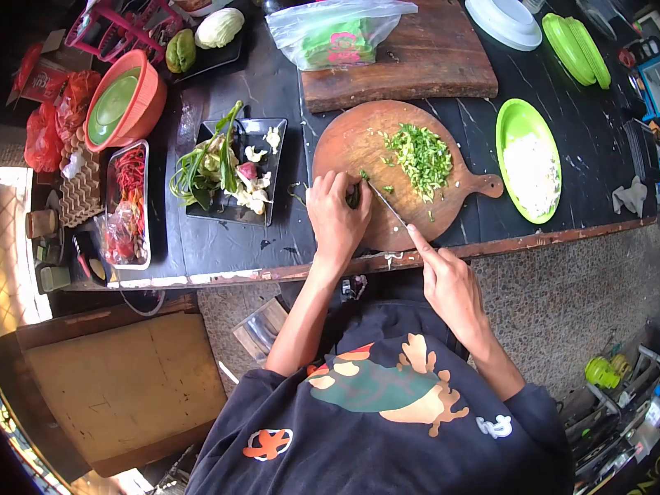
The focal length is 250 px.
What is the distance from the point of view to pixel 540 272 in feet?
3.69

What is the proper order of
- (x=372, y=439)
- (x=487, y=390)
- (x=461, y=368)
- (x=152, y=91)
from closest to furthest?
(x=372, y=439) → (x=487, y=390) → (x=461, y=368) → (x=152, y=91)

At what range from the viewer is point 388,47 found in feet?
1.16

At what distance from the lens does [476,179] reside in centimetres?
37.7

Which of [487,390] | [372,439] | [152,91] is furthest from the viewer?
[152,91]

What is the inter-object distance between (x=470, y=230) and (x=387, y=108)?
0.26m

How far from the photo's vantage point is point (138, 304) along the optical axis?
97.9cm

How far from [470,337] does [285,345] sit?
28.2 centimetres

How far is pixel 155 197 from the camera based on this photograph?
0.47 meters

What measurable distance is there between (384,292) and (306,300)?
0.18 meters

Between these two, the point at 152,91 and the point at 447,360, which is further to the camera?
the point at 152,91

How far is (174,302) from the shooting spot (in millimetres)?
1295

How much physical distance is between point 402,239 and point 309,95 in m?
0.30

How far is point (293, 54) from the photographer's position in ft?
1.11

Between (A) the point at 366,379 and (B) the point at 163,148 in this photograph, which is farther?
(B) the point at 163,148

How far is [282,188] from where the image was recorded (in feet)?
1.43

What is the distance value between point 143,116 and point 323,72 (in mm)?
401

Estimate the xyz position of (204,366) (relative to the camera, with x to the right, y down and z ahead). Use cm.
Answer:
(-83.7, 77.7, 138.9)

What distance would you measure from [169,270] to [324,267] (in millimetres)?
373

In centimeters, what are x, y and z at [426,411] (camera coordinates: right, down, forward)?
(10.8, 18.9, 23.0)

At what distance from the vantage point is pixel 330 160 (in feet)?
1.33

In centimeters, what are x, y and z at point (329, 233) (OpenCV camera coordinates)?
(-0.1, -2.1, 37.0)

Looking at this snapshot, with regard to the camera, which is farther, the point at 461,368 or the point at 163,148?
the point at 163,148
